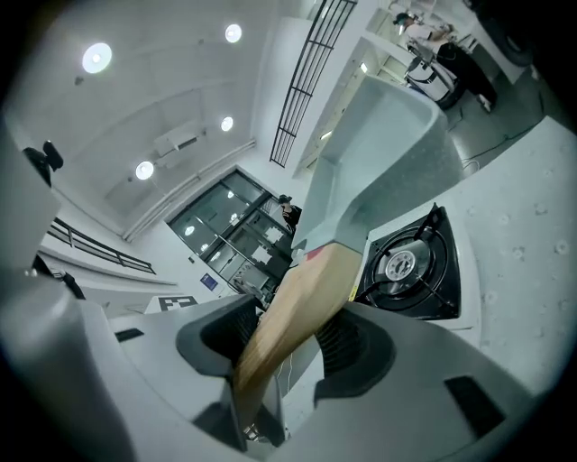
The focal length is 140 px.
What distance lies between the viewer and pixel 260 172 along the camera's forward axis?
562.4 cm

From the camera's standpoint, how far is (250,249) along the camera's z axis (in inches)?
178.85

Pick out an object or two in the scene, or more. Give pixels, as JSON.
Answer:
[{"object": "handle", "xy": [302, 303]}, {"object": "burner", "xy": [408, 264]}, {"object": "pan", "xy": [383, 149]}]

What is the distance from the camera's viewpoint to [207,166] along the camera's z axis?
4.63 meters

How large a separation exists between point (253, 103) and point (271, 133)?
1.54 metres

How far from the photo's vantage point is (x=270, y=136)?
5.18 meters

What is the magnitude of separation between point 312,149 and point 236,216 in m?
4.26

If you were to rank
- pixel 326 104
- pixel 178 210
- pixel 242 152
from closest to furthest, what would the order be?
pixel 326 104 < pixel 178 210 < pixel 242 152

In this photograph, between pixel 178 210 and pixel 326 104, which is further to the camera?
pixel 178 210

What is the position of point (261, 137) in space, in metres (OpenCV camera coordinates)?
(-1.106, -4.122, 5.441)

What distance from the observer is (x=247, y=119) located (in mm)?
4897

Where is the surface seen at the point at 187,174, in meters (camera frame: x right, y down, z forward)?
(-3.916, -2.146, 4.481)

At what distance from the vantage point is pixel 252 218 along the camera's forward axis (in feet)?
16.61

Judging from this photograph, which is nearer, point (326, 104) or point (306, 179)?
point (326, 104)

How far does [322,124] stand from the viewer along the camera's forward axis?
4.12m

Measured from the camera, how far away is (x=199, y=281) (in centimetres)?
343.3

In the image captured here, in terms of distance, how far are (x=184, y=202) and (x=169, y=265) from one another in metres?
2.33

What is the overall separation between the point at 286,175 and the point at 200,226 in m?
4.11
